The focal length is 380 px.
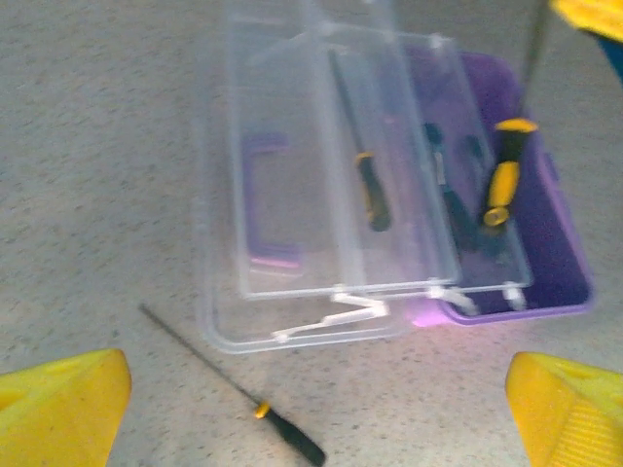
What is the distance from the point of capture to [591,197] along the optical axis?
45.9cm

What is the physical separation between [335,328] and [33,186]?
269 millimetres

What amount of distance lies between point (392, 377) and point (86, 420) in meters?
0.278

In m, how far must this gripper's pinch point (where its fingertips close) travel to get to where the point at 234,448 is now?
0.221

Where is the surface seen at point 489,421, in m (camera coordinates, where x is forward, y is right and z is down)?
(0.325, 0.154, 0.164)

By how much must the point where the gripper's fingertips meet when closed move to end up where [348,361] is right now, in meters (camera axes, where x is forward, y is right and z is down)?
(0.220, 0.029, 0.072)

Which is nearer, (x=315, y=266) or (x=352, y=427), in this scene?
(x=352, y=427)

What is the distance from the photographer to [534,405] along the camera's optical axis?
0.269 ft

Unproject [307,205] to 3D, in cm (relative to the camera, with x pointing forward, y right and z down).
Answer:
(35.5, -0.4, -2.5)

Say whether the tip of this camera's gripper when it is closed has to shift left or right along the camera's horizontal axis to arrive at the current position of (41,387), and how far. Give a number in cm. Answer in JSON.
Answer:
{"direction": "left", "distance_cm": 5.2}

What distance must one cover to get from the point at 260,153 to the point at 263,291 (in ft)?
0.435

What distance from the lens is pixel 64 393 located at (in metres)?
0.071

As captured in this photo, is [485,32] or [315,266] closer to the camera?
[315,266]

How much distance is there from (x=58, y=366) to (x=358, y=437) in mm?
266

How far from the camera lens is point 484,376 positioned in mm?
339

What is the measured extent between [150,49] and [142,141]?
108 millimetres

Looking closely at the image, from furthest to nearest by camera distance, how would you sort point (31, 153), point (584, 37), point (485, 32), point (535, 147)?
point (584, 37) → point (485, 32) → point (535, 147) → point (31, 153)

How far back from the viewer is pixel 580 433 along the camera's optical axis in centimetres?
6.8

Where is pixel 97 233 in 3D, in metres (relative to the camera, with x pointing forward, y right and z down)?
(0.299, -0.170, 0.001)

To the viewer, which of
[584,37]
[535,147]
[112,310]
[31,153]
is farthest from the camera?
[584,37]

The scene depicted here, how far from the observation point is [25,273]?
0.904 ft

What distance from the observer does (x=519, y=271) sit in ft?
0.884

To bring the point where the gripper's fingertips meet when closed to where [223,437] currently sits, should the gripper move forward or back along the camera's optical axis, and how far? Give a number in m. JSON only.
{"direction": "forward", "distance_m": 0.178}

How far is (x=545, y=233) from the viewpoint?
35.4 centimetres

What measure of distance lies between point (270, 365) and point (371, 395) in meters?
0.087

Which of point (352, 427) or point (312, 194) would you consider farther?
point (312, 194)

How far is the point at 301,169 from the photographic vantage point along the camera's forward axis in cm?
36.6
